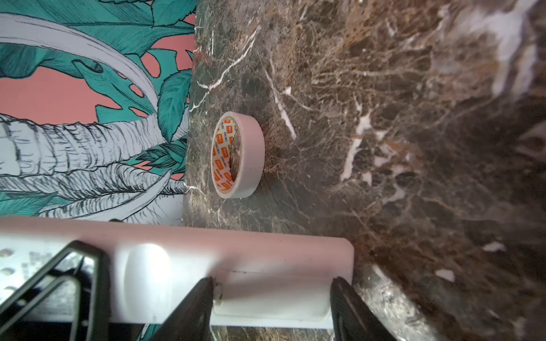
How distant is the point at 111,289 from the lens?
92 millimetres

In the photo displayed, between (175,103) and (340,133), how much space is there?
47.3cm

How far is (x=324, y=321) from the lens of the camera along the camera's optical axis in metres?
0.107

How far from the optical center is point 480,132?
0.075 meters

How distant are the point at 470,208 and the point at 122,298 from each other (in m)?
0.161

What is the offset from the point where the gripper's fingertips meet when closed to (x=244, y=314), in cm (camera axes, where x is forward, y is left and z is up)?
(0.7, 1.3, -1.8)

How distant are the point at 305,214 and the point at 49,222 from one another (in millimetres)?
144

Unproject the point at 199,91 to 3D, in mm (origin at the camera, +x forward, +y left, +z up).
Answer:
(379, 141, 158)

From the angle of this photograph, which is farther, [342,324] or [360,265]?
[360,265]

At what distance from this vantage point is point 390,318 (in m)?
0.100

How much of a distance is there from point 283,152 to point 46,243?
0.488ft

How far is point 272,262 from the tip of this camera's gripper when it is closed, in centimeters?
1.0

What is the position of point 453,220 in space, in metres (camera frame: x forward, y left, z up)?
(0.081, -0.078, -0.017)

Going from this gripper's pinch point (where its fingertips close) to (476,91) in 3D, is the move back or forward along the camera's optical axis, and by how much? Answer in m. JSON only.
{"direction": "back", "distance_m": 0.018}

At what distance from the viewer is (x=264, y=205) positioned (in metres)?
0.193

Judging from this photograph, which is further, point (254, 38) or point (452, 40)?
point (254, 38)

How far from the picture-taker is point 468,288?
0.254 ft

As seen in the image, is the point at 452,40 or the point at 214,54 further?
the point at 214,54

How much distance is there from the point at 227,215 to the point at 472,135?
0.244m

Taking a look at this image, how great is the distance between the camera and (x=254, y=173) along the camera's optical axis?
0.628ft

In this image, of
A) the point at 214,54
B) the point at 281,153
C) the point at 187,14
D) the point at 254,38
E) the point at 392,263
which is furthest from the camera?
the point at 187,14

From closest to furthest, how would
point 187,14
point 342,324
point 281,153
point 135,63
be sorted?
point 342,324 < point 281,153 < point 135,63 < point 187,14

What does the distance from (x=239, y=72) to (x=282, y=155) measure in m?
0.137

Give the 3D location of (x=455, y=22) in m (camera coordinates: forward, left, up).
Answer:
(0.082, -0.079, 0.062)

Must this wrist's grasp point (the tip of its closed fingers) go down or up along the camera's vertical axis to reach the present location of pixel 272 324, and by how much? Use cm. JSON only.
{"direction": "down", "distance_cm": 2.6}

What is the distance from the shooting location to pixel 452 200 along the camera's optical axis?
81 mm

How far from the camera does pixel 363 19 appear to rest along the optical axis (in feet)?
0.374
